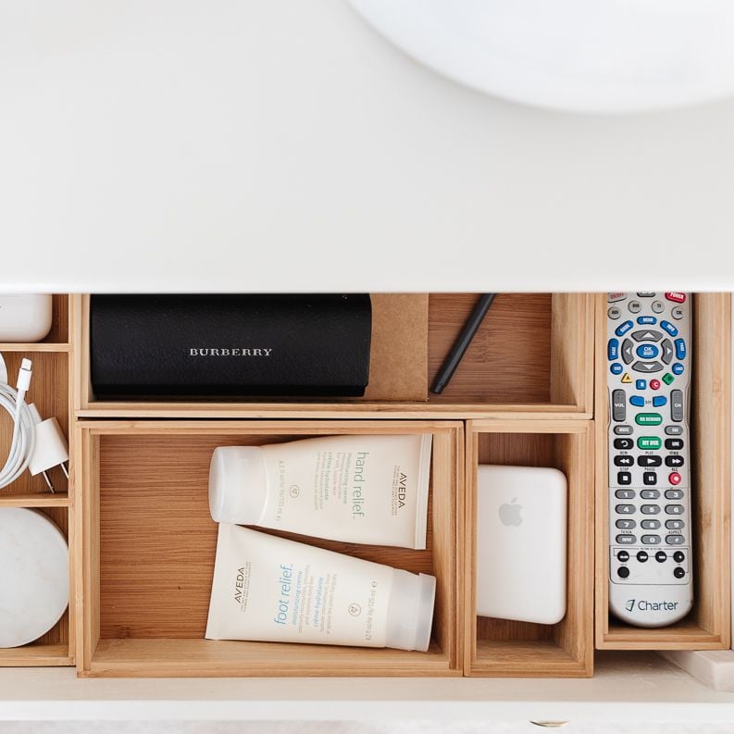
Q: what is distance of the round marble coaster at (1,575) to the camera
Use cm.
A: 65.7 cm
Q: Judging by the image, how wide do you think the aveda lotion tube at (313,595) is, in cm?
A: 6.4 cm
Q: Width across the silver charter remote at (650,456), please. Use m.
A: 0.050 m
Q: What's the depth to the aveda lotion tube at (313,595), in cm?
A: 65.2 cm
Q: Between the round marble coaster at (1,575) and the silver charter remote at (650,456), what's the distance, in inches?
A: 17.2 in
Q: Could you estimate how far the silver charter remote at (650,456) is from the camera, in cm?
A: 62.7 cm
